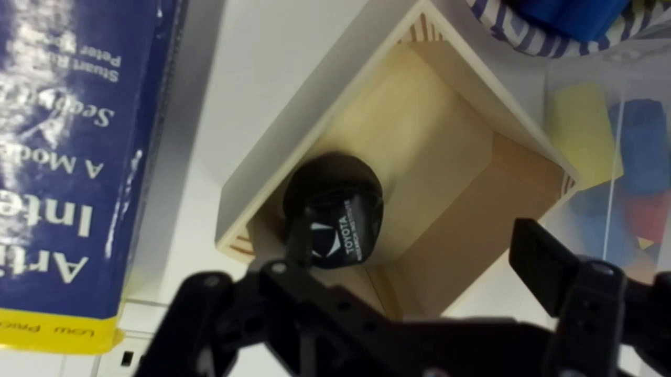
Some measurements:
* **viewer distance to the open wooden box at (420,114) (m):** 0.228
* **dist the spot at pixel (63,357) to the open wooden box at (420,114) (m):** 0.274
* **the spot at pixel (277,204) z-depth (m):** 0.230
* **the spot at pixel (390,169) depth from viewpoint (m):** 0.240
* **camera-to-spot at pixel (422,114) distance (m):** 0.229
